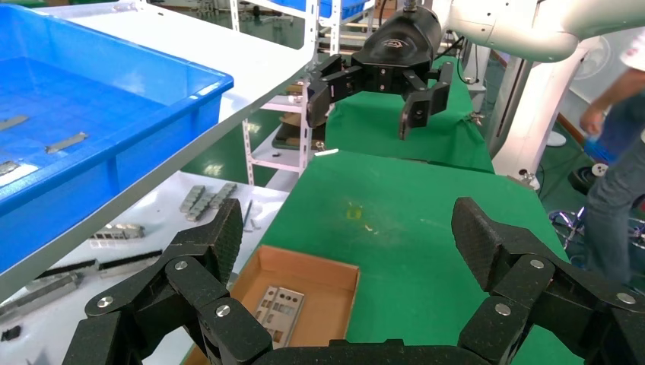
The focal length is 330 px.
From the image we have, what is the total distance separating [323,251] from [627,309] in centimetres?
57.9

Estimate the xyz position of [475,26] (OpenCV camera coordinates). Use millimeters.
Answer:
(238, -252, 516)

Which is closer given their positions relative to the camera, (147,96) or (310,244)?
(147,96)

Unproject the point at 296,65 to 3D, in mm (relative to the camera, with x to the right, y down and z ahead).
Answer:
(-60, -267, 727)

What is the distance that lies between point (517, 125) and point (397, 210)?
1.369 meters

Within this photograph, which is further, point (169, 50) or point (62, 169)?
point (169, 50)

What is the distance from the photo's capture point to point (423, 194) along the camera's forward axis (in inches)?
32.82

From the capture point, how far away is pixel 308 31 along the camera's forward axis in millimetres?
762

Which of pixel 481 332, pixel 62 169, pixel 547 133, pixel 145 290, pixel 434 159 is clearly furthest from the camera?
pixel 547 133

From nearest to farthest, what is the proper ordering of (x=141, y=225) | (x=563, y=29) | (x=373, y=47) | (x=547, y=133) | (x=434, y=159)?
1. (x=373, y=47)
2. (x=563, y=29)
3. (x=141, y=225)
4. (x=434, y=159)
5. (x=547, y=133)

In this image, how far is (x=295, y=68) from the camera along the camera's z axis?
708 mm

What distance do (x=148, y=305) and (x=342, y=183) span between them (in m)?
0.769

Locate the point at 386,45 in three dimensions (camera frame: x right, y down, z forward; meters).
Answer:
(0.065, -0.147, 0.343)

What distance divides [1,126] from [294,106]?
1338 millimetres

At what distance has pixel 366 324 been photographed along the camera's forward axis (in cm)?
52.3

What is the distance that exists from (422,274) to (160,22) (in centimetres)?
81.8

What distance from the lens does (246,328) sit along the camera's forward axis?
3.12 inches

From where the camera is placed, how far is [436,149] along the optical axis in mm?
1443

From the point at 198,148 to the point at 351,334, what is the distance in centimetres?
35.1

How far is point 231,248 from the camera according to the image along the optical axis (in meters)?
0.134

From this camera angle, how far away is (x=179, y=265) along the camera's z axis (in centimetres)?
10.4

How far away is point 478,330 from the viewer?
0.252 ft

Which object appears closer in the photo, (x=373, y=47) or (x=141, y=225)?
(x=373, y=47)
